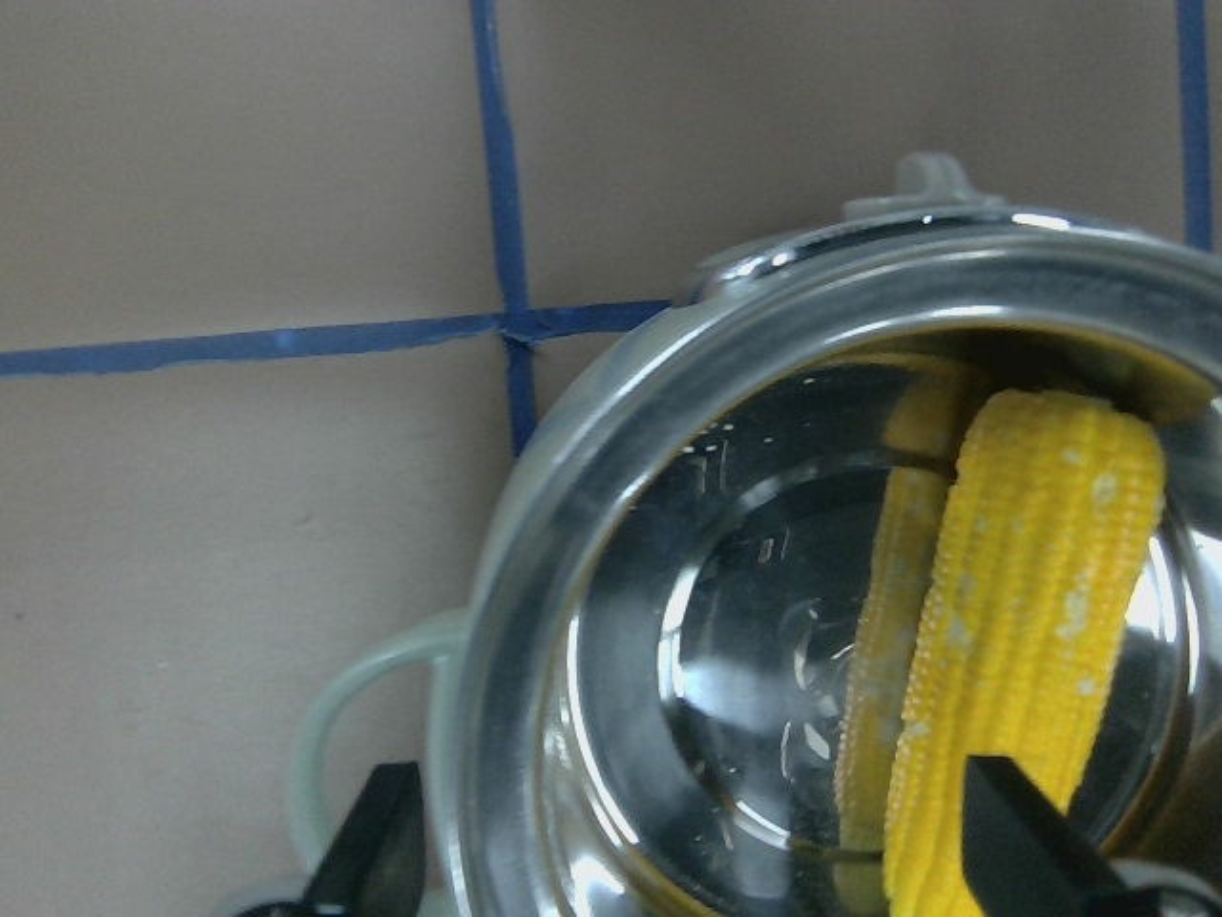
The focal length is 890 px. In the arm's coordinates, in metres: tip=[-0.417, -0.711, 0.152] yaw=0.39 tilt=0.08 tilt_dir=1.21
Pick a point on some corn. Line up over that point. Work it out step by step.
Corn: at (1054, 505)
Where the gripper would land: (640, 628)
Gap right in the image ≈ 0.099 m
Gap up in the image ≈ 0.041 m
Image right, in the arm's axes = (cos(yaw), sin(yaw)) = (cos(0.39), sin(0.39)) = (0.925, 0.380)
Image up, in the arm's axes = (-sin(yaw), cos(yaw)) = (-0.380, 0.925)
Move = gap right × image right + gap up × image up = 0.099 × (0.925, 0.380) + 0.041 × (-0.380, 0.925) = (0.076, 0.076) m
Goal = tip + move = (-0.417, -0.711) + (0.076, 0.076) = (-0.341, -0.635) m
Distance to move = √(0.076² + 0.076²) = 0.107 m
Lined up before moving (within 0.02 m)? 0.107 ≥ 0.02, so no
